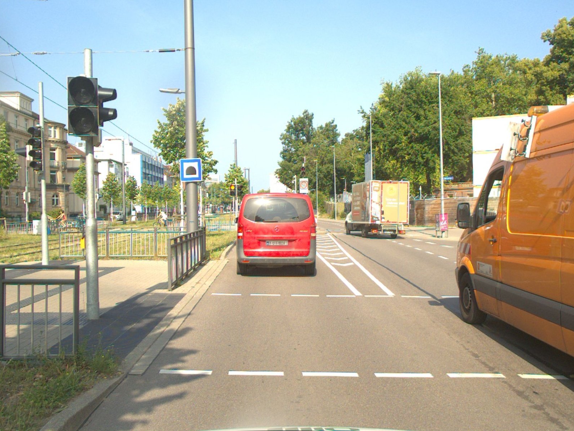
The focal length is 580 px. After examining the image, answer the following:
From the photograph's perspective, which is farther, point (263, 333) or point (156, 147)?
point (156, 147)

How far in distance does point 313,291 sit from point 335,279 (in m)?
1.90

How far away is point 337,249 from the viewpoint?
2196 cm

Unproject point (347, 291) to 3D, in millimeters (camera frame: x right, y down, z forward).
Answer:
(1147, 1386, 11094)

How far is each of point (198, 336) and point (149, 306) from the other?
2312 mm

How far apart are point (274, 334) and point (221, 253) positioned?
37.5 feet

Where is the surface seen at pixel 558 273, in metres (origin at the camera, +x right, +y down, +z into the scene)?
(2.56, 0.52, 5.49)

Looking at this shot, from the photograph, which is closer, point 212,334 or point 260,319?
point 212,334

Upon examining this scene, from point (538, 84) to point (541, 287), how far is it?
69562 mm

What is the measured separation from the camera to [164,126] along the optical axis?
2586 cm

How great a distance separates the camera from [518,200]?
6506 millimetres

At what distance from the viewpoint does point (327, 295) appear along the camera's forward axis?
10456mm

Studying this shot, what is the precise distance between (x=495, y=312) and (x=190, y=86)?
11.4 m

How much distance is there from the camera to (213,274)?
13.6 m

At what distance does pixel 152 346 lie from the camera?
6.53 metres

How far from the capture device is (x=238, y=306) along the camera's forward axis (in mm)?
9220

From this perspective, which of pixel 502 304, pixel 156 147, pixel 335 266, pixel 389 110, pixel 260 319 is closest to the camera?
pixel 502 304

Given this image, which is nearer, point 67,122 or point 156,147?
point 67,122

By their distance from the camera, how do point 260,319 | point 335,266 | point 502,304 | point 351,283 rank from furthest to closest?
point 335,266 → point 351,283 → point 260,319 → point 502,304

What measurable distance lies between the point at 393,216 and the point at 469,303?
76.4ft

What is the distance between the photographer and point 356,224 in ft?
116

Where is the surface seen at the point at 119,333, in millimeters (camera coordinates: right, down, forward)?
(-2033, 1366, 7016)

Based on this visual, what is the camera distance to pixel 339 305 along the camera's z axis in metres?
9.38
